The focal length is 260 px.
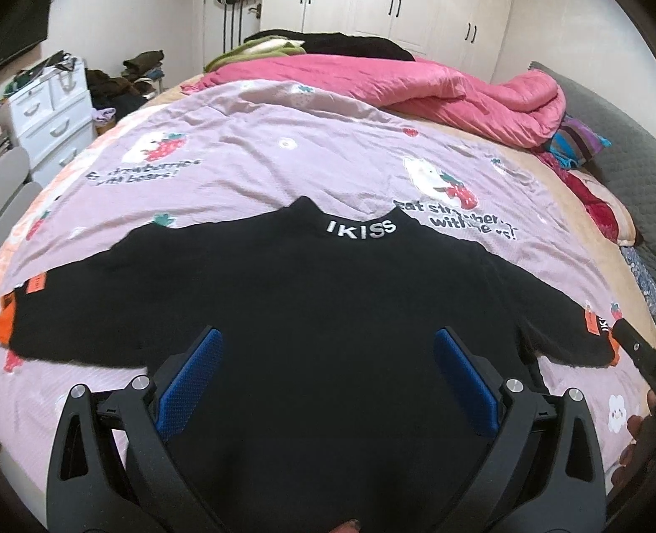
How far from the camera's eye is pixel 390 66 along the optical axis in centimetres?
63.6

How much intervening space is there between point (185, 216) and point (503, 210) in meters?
0.557

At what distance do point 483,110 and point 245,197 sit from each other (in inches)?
39.99

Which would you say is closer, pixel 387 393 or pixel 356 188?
pixel 387 393

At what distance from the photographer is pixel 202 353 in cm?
9.3

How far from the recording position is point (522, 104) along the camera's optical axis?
82.9 centimetres

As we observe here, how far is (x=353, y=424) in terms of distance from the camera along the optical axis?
0.178 meters

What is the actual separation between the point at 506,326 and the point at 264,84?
2.199ft

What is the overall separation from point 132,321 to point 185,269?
78 millimetres

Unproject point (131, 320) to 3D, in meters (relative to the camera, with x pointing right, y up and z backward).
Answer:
(-0.189, -0.053, -0.191)

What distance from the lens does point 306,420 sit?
176 millimetres

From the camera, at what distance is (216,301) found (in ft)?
0.707

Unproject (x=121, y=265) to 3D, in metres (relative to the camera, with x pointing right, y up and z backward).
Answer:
(-0.226, -0.001, -0.215)

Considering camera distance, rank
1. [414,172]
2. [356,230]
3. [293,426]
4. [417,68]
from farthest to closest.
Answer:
[417,68] > [414,172] > [356,230] > [293,426]

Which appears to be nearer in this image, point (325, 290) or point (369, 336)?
point (369, 336)

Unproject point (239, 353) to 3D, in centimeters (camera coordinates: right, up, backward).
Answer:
(-7.1, -7.1, -19.3)

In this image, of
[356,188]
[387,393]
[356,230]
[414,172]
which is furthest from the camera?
[414,172]

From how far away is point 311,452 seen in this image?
15.8cm

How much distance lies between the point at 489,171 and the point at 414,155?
0.744ft

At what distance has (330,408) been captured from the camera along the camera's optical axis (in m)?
0.185

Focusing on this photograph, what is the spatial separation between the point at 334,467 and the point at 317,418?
4.5 cm

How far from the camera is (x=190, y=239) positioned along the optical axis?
0.841ft

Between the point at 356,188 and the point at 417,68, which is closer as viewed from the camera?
the point at 356,188
